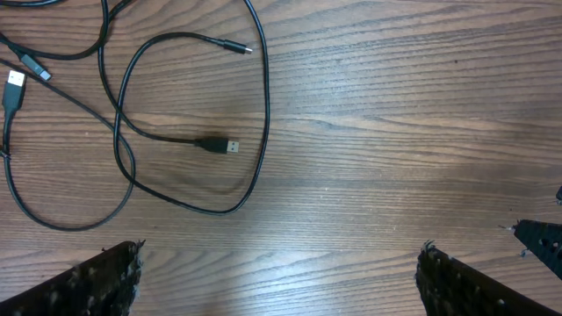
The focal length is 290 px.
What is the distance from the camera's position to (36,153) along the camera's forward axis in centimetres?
31.3

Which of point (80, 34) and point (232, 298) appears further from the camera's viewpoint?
point (232, 298)

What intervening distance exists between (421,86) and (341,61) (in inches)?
3.69

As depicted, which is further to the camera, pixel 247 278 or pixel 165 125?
pixel 247 278

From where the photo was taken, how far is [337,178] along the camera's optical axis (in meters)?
0.329

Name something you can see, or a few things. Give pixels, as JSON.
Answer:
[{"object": "cables", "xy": [212, 142]}]

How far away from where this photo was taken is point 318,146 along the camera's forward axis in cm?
32.2

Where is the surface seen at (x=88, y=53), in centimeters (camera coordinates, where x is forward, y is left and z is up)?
(29.4, 20.2, 10.9)

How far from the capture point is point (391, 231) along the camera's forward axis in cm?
34.3

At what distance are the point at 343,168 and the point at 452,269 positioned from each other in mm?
252

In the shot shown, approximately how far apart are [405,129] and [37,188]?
42.2 centimetres

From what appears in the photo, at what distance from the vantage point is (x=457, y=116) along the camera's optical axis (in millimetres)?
321

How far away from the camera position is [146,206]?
1.076 ft

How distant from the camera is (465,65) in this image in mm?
311

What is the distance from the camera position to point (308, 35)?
0.987ft

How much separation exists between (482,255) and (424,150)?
0.159 m

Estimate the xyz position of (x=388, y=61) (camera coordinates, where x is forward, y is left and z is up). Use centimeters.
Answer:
(30.8, -11.6, 10.5)
